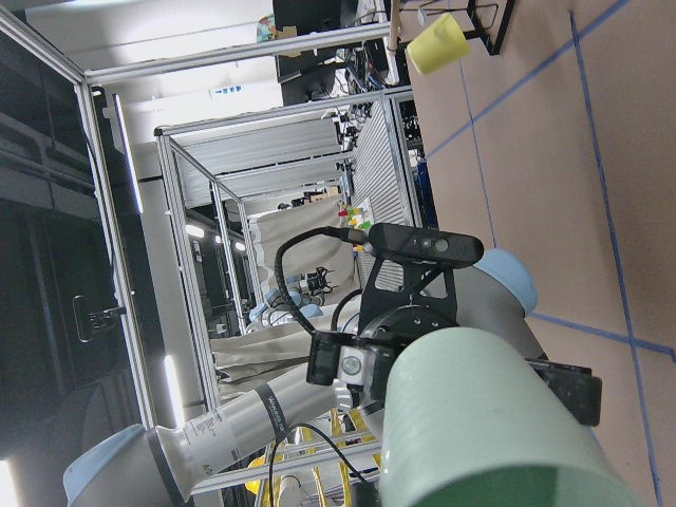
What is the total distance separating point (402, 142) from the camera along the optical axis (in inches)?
81.09

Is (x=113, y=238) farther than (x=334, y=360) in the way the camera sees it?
Yes

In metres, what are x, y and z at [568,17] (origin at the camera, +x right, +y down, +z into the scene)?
(0.301, -0.308, 0.639)

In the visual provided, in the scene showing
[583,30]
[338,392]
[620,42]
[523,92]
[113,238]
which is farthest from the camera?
[113,238]

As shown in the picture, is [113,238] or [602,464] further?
[113,238]

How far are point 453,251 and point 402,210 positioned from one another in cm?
177.6

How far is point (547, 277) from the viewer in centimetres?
85.0

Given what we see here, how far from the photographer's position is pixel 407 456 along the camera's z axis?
0.459ft

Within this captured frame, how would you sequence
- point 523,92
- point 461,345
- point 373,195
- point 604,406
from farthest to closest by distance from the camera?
1. point 373,195
2. point 523,92
3. point 604,406
4. point 461,345

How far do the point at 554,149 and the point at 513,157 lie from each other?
139 mm

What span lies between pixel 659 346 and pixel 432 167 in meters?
0.888

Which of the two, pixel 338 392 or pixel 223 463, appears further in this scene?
pixel 223 463

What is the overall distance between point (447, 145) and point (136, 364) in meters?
1.039

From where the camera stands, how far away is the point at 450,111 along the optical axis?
1.156 metres

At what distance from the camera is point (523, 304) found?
0.422 m

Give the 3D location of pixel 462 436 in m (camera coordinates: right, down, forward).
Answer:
(0.034, 0.051, 0.135)

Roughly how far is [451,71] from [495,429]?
108.3cm

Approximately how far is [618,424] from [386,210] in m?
1.794

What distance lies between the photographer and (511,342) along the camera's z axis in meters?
0.389

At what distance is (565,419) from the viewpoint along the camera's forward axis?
0.144m

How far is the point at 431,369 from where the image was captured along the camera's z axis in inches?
6.75

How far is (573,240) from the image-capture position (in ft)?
2.443

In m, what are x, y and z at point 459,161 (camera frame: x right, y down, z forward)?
(0.286, -0.216, 1.160)
